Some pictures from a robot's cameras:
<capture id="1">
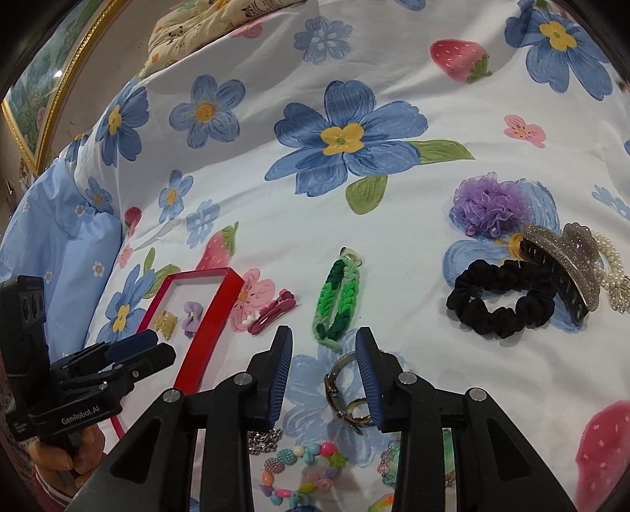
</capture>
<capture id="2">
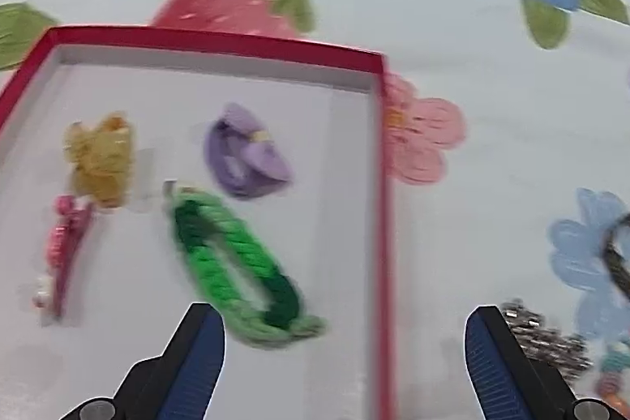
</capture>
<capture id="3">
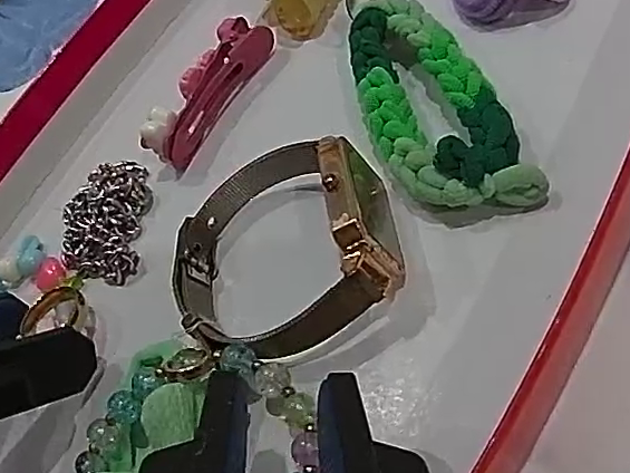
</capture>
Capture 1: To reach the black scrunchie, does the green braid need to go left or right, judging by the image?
right
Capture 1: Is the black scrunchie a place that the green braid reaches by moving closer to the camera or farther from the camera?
closer
